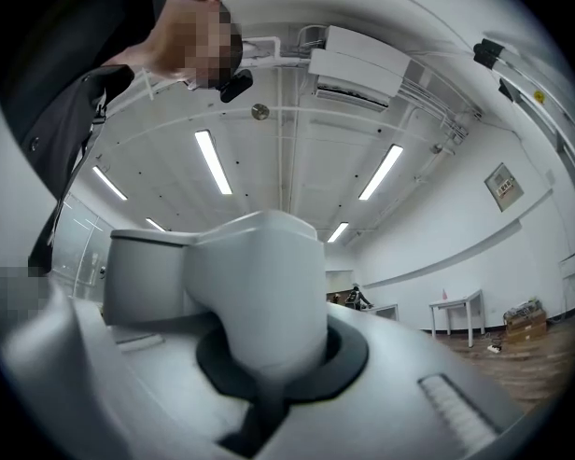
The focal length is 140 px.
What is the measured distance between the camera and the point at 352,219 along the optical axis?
3960 mm

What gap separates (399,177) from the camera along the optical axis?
7.759 ft

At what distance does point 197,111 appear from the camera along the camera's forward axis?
1511 mm

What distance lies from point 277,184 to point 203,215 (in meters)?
2.964

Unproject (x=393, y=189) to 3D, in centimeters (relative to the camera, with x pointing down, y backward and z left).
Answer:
(-89.2, -264.5, -236.9)

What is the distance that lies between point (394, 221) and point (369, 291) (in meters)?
2.499

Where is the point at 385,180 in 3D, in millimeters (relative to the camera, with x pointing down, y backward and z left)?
(-1025, -2491, -2029)

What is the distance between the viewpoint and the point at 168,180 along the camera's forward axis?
2.863 meters

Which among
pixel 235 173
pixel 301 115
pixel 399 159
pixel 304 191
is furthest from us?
pixel 304 191

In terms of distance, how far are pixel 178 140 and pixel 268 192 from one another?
2.177m

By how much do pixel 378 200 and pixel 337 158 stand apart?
5.449ft

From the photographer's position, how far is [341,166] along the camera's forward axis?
240.1cm

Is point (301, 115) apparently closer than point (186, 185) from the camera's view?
Yes

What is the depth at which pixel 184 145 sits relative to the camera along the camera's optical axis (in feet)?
6.803

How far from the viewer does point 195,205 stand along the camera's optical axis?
151.76 inches

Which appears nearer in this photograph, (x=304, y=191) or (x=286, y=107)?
(x=286, y=107)

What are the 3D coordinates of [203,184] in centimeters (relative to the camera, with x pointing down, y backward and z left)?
(-110.9, -305.2, 206.2)

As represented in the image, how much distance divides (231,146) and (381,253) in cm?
447.4

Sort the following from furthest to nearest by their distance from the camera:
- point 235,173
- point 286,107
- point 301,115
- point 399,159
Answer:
point 235,173, point 399,159, point 301,115, point 286,107

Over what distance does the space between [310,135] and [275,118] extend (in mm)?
589

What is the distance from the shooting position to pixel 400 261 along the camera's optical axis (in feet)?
9.295

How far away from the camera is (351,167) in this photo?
7.855ft

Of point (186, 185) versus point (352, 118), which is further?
point (186, 185)
